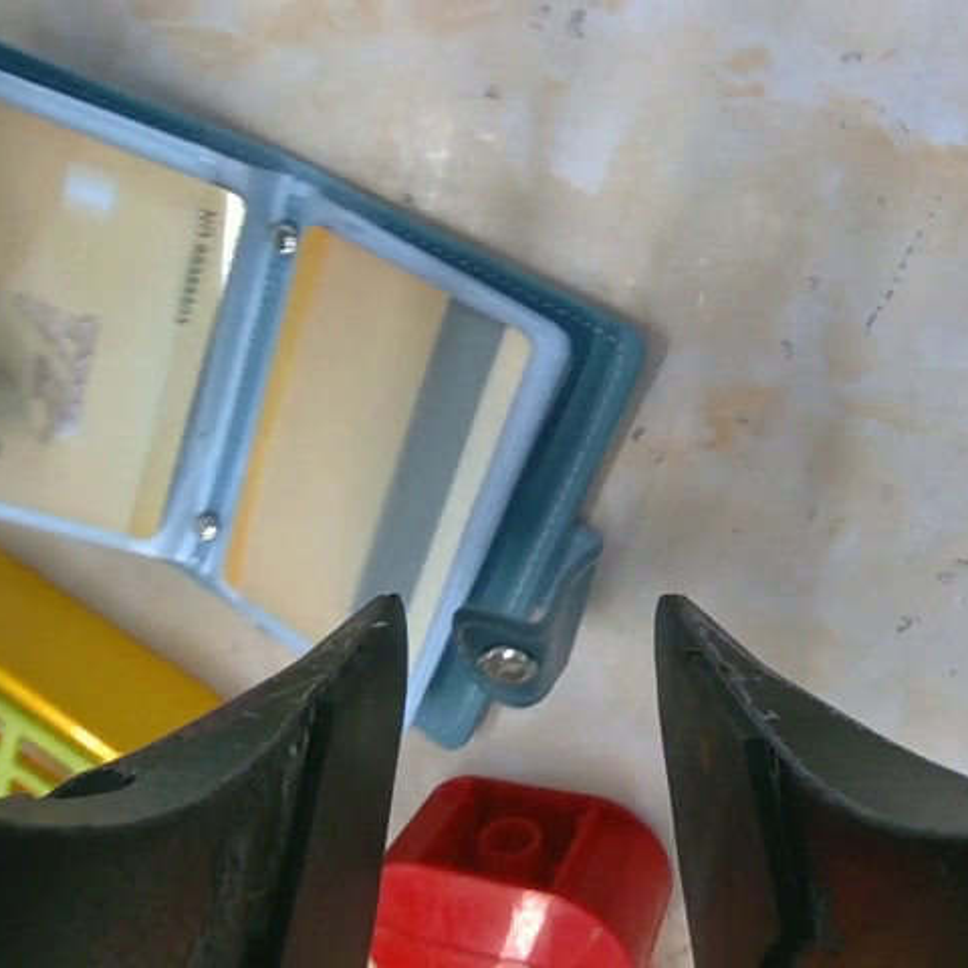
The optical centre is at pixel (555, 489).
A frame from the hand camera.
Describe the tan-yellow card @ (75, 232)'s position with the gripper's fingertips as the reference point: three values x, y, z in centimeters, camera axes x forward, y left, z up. (2.4, 9.2, 7.2)
